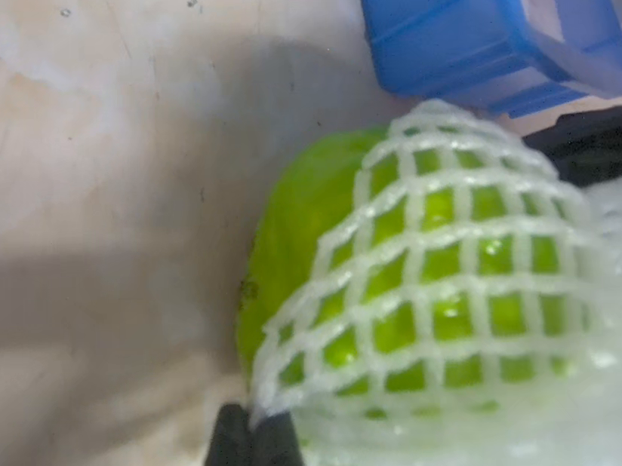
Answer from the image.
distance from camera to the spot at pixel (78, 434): 4.2 in.
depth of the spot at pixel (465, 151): 4.1 in.
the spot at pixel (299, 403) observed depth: 4.0 in.
